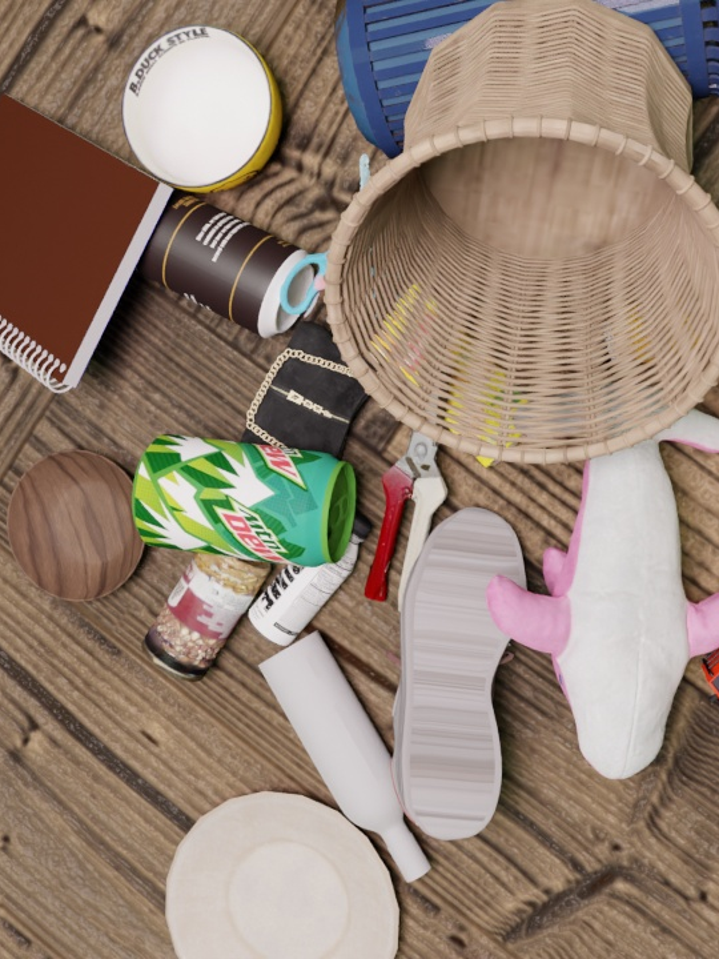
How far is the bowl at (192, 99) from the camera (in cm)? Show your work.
Opposite edges: (201, 25), (201, 193)
Actual span parallel to the image plane ≈ 12.5 cm
Span in the image = 193 - 25 = 168 px
Focal length ≈ 1220 px
Distance = focal length · actual span / span in the image = 1220 · 12.5 / 168 = 90.8 cm
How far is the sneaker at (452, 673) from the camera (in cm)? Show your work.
Opposite edges: (472, 507), (435, 838)
Actual span parallel to the image plane ≈ 24.2 cm
Span in the image = √((472 - 435)² + (838 - 507)²) = 333 px
Distance = focal length · actual span / span in the image = 1220 · 24.2 / 333 = 88.7 cm
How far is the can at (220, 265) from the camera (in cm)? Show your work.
Opposite edges: (155, 226), (317, 300)
Actual span parallel to the image plane ≈ 13.3 cm
Span in the image = √((317 - 155)² + (300 - 226)²) = 178 px
Distance = focal length · actual span / span in the image = 1220 · 13.3 / 178 = 91.2 cm
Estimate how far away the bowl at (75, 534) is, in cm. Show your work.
Opposite edges: (75, 449), (75, 601)
Actual span parallel to the image plane ≈ 12.1 cm
Span in the image = 601 - 449 = 152 px
Distance = focal length · actual span / span in the image = 1220 · 12.1 / 152 = 97.1 cm
